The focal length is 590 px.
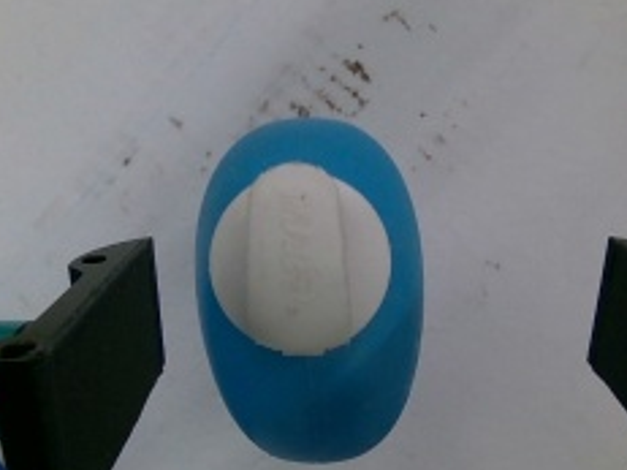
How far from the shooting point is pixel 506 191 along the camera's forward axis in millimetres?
293

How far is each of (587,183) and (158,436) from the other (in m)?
0.248

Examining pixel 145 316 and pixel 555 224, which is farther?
pixel 555 224

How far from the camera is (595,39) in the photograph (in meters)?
0.298

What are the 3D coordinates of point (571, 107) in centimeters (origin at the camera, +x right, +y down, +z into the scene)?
(12.9, -6.4, 29.5)

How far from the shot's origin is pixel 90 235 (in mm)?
301

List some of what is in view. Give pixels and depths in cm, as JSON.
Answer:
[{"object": "bottle", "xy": [316, 384], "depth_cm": 12.3}]

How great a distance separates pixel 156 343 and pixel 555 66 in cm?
26.1

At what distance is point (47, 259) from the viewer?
301 mm

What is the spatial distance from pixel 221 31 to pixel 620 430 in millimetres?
282

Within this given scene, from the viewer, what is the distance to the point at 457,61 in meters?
0.300

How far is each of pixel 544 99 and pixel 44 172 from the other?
256mm

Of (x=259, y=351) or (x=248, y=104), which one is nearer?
(x=259, y=351)

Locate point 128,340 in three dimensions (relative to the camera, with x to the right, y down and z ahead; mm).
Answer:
(-30, 17, 94)

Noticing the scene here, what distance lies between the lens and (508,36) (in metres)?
0.300

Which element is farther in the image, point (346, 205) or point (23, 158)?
point (23, 158)

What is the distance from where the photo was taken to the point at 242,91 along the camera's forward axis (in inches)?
11.95

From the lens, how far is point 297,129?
133mm
